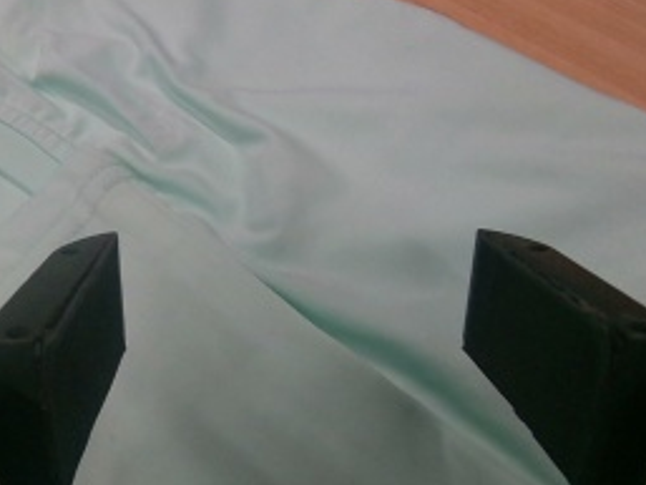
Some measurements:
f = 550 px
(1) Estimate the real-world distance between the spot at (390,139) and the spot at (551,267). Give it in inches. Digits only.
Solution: 3.5
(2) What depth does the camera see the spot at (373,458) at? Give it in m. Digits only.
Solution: 0.125
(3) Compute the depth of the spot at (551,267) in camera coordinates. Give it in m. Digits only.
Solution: 0.088
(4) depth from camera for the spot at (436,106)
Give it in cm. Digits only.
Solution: 17.7
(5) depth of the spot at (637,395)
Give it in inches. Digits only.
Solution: 2.8
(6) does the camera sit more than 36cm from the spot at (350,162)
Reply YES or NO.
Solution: NO
